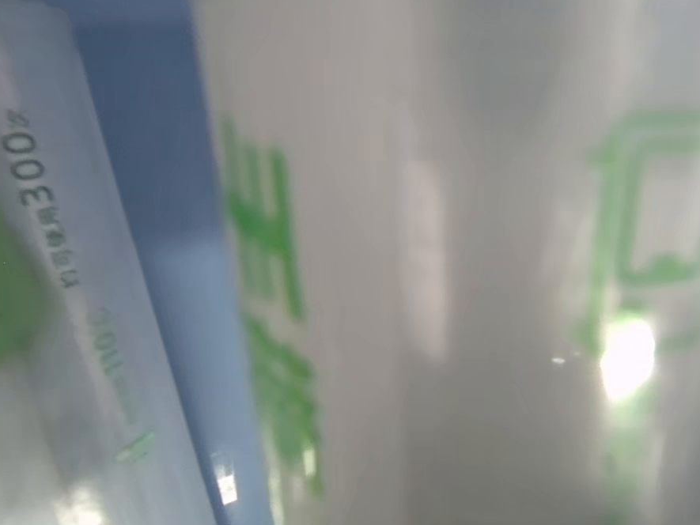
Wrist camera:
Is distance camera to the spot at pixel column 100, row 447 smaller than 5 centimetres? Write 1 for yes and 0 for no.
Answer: 0
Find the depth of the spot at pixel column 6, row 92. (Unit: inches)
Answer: 4.1 inches.
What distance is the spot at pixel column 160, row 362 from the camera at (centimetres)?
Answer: I'd estimate 12.6 centimetres.
